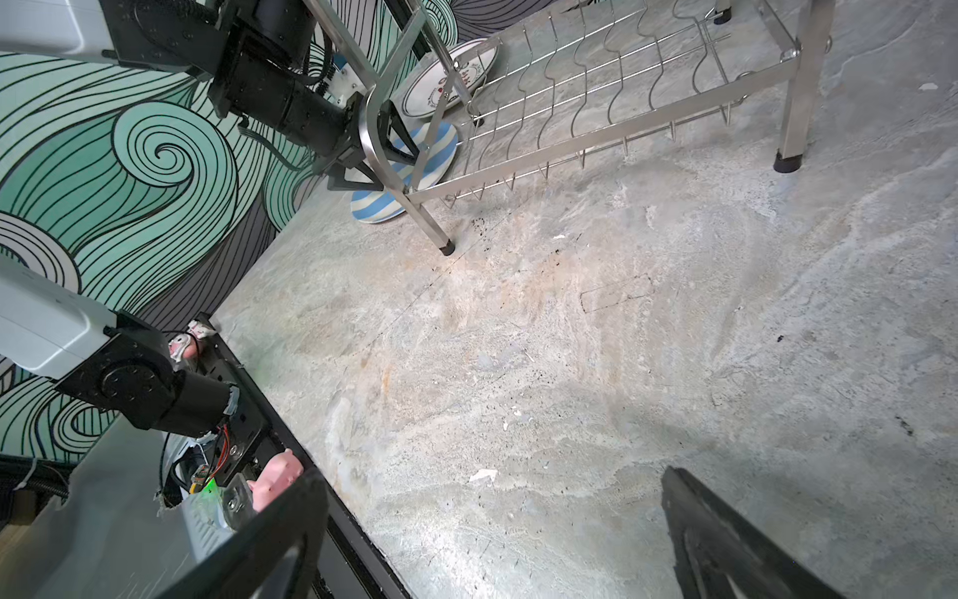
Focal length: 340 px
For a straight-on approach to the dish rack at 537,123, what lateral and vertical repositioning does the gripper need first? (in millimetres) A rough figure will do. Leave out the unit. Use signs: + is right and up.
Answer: (63, 77)
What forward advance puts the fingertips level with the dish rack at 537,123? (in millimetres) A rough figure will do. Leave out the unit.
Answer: 424
